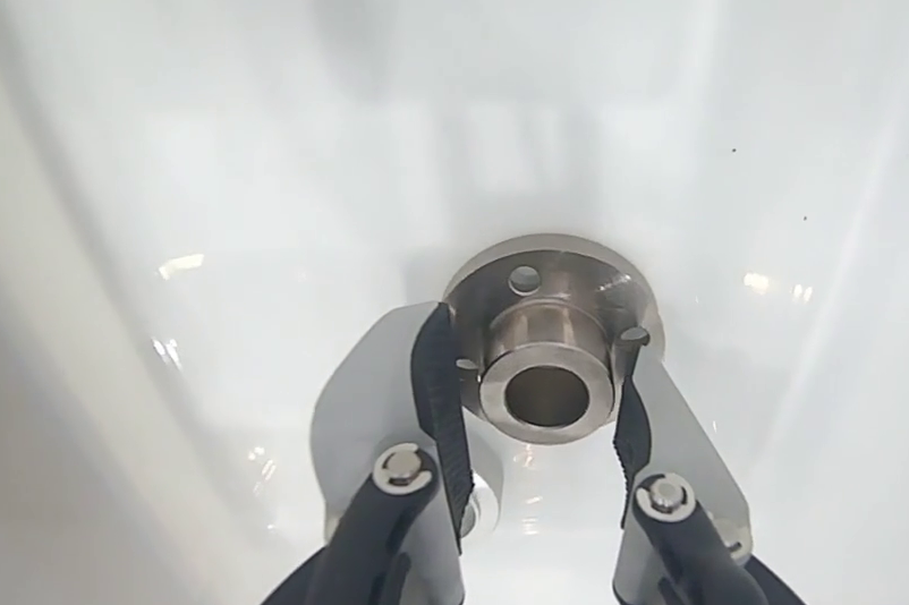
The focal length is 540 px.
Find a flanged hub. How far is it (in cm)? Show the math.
Location: (554, 359)
Endpoints: (491, 424), (592, 242)
Size in pixels = √((592 - 491)² + (424 - 242)²) = 208 px
Real size ≈ 4.8 cm
Depth = focal length × real size / size in pixels = 540 × 4.8 / 208 = 12.5 cm
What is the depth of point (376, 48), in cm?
9.9
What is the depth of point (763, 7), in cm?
9.4
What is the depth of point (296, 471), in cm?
17.0
